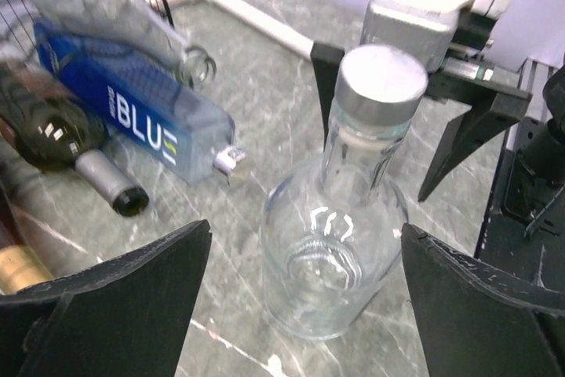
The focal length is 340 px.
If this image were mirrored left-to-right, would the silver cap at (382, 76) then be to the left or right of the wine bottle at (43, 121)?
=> Left.
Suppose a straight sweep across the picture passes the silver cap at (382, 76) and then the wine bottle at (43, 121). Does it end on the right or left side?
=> Left.
